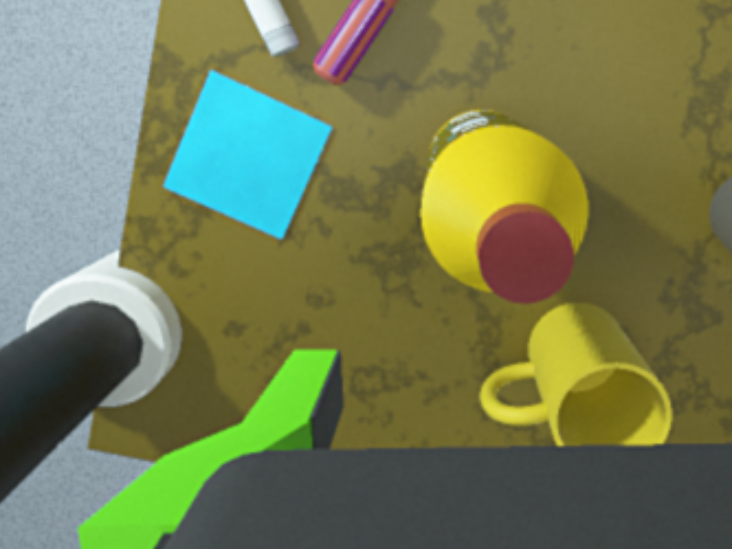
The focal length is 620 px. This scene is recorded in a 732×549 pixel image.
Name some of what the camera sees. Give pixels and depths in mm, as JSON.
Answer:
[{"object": "bottle", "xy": [491, 181], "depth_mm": 218}, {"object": "tile", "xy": [247, 154], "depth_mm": 403}, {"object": "mug", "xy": [599, 396], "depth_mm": 412}, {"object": "screwdriver", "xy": [370, 7], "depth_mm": 347}]

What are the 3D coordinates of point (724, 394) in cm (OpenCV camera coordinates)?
(25.3, 8.5, 41.9)

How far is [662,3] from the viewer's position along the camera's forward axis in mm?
343

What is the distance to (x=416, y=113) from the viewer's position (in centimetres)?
38.3

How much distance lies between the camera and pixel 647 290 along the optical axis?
402 mm

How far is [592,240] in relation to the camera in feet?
1.30

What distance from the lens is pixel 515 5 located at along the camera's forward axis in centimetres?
35.5

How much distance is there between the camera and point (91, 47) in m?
1.18

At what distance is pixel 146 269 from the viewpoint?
1.433 feet

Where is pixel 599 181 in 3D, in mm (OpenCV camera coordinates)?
(152, -60, 383)

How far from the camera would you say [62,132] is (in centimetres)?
123.9
